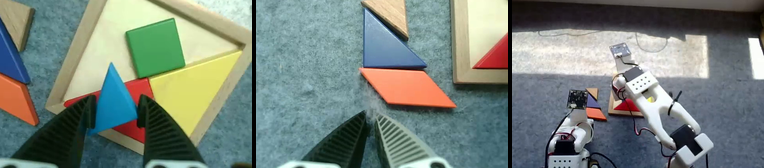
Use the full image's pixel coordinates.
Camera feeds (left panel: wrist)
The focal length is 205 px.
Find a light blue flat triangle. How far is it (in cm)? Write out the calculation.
Position in the image: (112, 95)
Edge pixels: (99, 98), (136, 109)
Size in pixels = sqrt((136 - 99)^2 + (109 - 98)^2) = 39 px
True size ≈ 2.1 cm
Distance from the camera = focal length * true size / size in pixels = 205 * 2.1 / 39 = 11.0 cm
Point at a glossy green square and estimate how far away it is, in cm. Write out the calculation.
Position in the image: (155, 47)
Edge pixels: (130, 55), (180, 41)
Size in pixels = sqrt((180 - 130)^2 + (55 - 41)^2) = 52 px
True size ≈ 3.5 cm
Distance from the camera = focal length * true size / size in pixels = 205 * 3.5 / 52 = 13.8 cm
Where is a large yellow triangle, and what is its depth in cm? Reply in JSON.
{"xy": [192, 90], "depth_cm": 14.9}
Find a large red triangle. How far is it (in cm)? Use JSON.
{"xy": [141, 86], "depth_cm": 14.9}
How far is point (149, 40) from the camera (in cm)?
14.2
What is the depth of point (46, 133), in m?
0.09
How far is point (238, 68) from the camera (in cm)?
14.4
